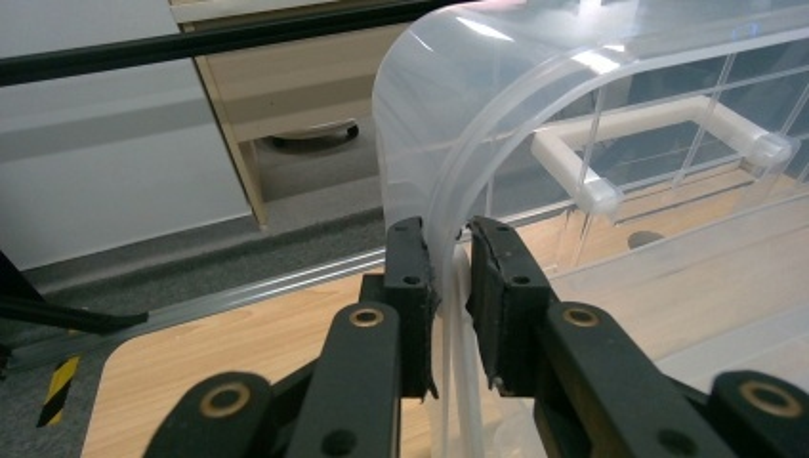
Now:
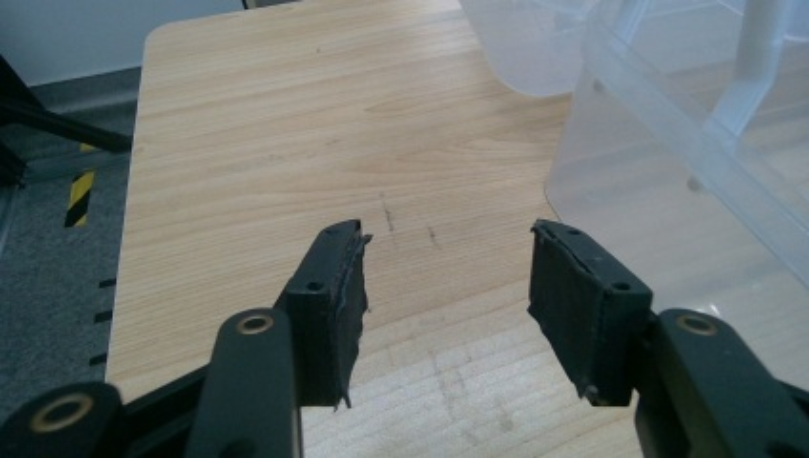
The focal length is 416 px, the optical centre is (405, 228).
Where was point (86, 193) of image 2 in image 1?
[66, 384]
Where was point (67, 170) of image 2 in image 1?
[52, 357]
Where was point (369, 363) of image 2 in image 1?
out of view
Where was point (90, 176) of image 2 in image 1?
[74, 362]
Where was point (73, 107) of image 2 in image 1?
[70, 283]
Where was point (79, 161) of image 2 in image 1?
[65, 345]
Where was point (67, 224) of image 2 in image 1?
[40, 423]
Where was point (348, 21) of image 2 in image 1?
[301, 333]
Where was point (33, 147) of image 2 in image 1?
[22, 331]
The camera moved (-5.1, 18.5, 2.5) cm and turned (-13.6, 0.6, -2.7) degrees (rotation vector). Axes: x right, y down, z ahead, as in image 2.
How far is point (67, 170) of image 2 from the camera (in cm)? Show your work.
Match in image 1: (52, 357)
Lens distortion: small
Corrected for the turn = (52, 357) rotated by (13.6, -0.6, 2.7) degrees = (55, 239)
Parallax in y = 239 - 170 = 69 px
Pixels from centre = 239 - 228 = 11 px
Depth = (focal length × move down - pixels from centre × move ahead) / parallax = (416 × 18.5 - 11 × 2.5) / 69 = (7696 - 27.5) / 69 = 7668.5 / 69 = 111.1 cm
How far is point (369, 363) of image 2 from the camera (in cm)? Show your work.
Match in image 1: out of view, so can't triangulate
Depth by eye ≈ 19.1 cm
